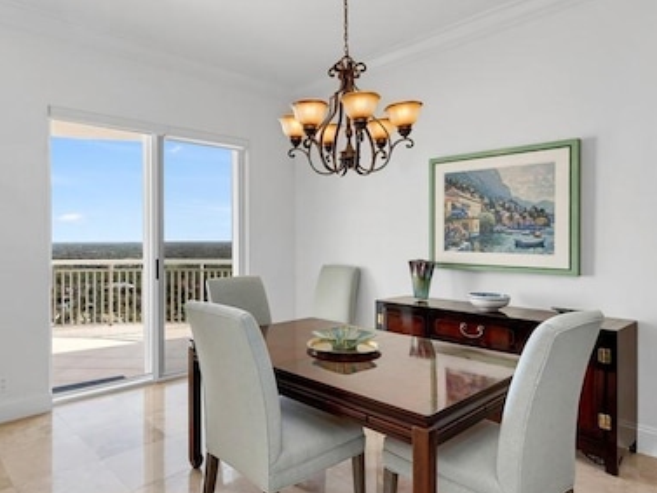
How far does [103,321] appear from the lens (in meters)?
4.95

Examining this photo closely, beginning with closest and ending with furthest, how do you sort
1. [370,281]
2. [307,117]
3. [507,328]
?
[307,117] < [507,328] < [370,281]

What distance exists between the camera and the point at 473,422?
1.79m

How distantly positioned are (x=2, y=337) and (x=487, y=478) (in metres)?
3.12

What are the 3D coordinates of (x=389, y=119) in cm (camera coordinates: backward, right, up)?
(-244, 29, 64)

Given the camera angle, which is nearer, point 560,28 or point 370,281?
point 560,28

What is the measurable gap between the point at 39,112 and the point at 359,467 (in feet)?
10.3

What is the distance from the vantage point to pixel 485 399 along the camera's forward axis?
181 centimetres

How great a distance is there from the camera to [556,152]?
3214mm

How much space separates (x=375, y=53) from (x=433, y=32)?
55 cm

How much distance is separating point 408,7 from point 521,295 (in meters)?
2.13

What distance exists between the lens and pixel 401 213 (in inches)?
162

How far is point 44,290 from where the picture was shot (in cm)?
325

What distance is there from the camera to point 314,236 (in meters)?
4.88

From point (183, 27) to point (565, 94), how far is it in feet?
8.82

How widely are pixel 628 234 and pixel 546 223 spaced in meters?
0.44

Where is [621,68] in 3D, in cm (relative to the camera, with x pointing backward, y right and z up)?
(-301, 171, 105)

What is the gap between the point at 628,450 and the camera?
2943 mm

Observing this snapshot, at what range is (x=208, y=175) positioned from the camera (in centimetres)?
452

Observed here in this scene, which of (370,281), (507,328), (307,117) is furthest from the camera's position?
(370,281)

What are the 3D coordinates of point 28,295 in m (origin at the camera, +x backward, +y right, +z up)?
(-3.18, -2.15, -0.35)

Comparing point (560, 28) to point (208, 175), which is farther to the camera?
point (208, 175)
